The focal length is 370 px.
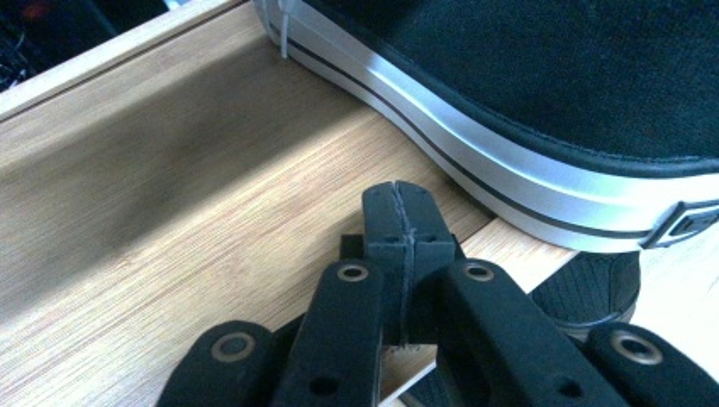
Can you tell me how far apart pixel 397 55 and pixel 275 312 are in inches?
3.41

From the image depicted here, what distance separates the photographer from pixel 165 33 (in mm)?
200

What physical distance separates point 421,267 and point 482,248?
35mm

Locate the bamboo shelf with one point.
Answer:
(195, 195)

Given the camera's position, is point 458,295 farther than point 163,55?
No

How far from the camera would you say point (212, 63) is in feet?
0.60

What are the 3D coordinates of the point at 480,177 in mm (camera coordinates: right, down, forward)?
(35, -8, 106)

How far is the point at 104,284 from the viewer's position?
0.415ft

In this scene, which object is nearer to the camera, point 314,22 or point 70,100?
point 314,22

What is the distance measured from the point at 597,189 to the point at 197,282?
0.12 m

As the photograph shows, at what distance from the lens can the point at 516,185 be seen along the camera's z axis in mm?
96

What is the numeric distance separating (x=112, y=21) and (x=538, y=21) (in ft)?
4.92

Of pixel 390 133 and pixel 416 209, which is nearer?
pixel 416 209

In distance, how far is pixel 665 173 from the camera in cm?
7.6

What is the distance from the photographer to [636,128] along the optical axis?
0.08 m

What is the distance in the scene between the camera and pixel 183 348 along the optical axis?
10.9 cm

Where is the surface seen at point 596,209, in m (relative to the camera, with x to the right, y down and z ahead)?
(0.056, 0.001, 0.086)

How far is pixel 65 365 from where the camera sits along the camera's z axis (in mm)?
113
